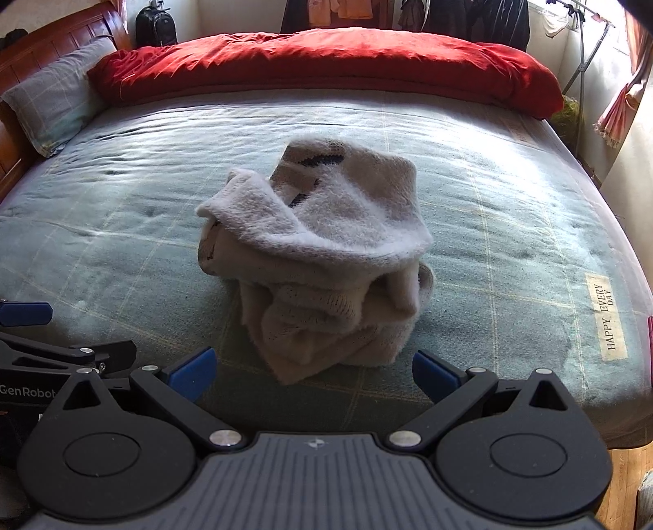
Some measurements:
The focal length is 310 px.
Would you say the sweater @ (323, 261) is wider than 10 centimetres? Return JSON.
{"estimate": true}
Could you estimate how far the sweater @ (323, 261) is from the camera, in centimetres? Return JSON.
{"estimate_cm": 22}
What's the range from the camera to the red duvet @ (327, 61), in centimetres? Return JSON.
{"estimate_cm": 71}
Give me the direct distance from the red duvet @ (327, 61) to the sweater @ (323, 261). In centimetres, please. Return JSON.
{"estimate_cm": 79}
